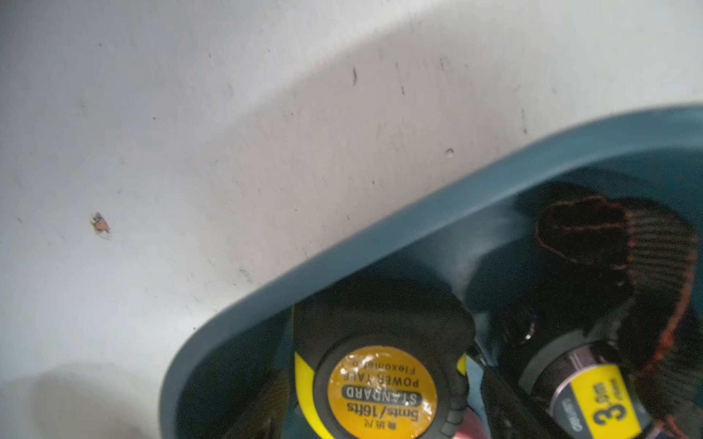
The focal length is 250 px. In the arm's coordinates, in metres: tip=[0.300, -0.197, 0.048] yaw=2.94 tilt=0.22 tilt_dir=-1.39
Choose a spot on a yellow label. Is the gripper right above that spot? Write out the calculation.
Yellow label: pixel (604, 402)
Going straight down, the gripper lands at: (367, 369)
Gap right in the image: about 0.083 m
Gap up in the image: about -0.002 m
Image right, in the arm's axes = (cos(yaw), sin(yaw)) = (cos(2.94), sin(2.94)) = (-0.980, 0.200)
Image up, in the arm's axes = (-sin(yaw), cos(yaw)) = (-0.200, -0.980)
Move = gap right * image right + gap up * image up = 0.083 * (-0.980, 0.200) + (-0.002) * (-0.200, -0.980) = (-0.081, 0.019) m
New position = tip + move = (0.300, -0.197) + (-0.081, 0.019) = (0.219, -0.178) m
Distance to move = sqrt((-0.081)^2 + 0.019^2) = 0.083 m
Lined up (within 0.02 m)? 0.083 >= 0.02, so no
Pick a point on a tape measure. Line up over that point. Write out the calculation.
Tape measure: pixel (382, 388)
Going straight down, the gripper lands at: (367, 369)
Gap right in the image: about 0.006 m
Gap up in the image: about 0.006 m, ignoring height (the point only appears below the landing spot because of the viewpoint)
Image right, in the arm's axes = (cos(yaw), sin(yaw)) = (cos(2.94), sin(2.94)) = (-0.980, 0.200)
Image up, in the arm's axes = (-sin(yaw), cos(yaw)) = (-0.200, -0.980)
Move = gap right * image right + gap up * image up = 0.006 * (-0.980, 0.200) + 0.006 * (-0.200, -0.980) = (-0.007, -0.005) m
New position = tip + move = (0.300, -0.197) + (-0.007, -0.005) = (0.293, -0.202) m
Distance to move = sqrt((-0.007)^2 + (-0.005)^2) = 0.009 m
Lined up before moving (within 0.02 m)? 0.009 < 0.02, so yes
